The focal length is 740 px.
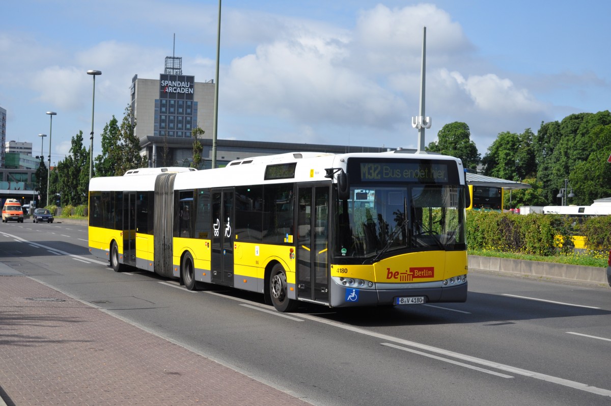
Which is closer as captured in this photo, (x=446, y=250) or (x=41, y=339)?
(x=41, y=339)

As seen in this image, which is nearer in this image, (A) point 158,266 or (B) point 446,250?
(B) point 446,250

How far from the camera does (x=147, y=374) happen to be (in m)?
7.88

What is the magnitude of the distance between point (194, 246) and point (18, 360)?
8748 mm

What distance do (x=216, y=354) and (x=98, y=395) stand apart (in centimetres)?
266

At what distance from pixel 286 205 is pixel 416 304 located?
9.52 ft

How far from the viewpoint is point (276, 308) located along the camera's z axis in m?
13.8

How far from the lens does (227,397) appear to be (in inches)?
274

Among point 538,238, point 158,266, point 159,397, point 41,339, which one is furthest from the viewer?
point 538,238

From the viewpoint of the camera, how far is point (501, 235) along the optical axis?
88.1 ft

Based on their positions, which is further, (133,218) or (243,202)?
(133,218)

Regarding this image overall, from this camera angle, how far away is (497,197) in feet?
168

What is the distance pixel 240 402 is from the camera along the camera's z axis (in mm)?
6770

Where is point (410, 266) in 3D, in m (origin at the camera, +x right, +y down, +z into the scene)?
(1.69, 1.02, 12.02)

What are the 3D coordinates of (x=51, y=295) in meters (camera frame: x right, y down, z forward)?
(-5.20, 1.89, 15.23)

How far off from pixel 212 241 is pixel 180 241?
1901 mm

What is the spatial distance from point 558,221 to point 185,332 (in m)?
16.2

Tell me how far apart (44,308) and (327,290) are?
509cm

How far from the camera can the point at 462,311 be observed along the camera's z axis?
14031mm

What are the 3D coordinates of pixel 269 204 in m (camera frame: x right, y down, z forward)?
(-0.69, 0.03, 14.09)

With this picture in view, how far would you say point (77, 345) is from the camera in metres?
9.55

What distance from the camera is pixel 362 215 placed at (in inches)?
468

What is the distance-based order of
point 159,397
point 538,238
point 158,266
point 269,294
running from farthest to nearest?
point 538,238
point 158,266
point 269,294
point 159,397
